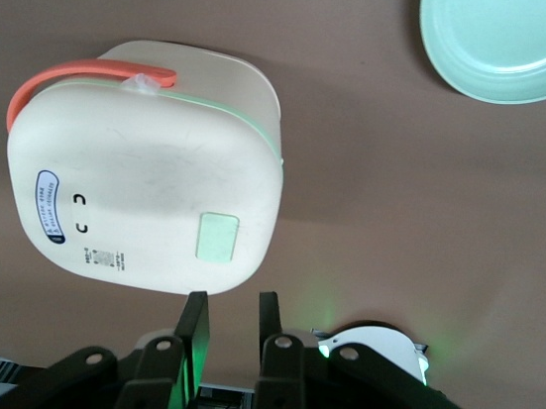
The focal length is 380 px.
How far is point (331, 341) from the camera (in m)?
0.59
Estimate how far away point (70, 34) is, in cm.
37.7
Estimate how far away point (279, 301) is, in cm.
57.0
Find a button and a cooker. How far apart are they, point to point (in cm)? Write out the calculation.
Button: pixel (217, 238), depth ~ 26.3 cm
Cooker: pixel (138, 182), depth ~ 24.2 cm
Difference across the image ~ 6.2 cm
Depth difference = 26.3 - 24.2 = 2.1 cm
Distance = sqrt(difference across the image**2 + depth difference**2) = sqrt(6.2**2 + 2.1**2) = 6.5 cm
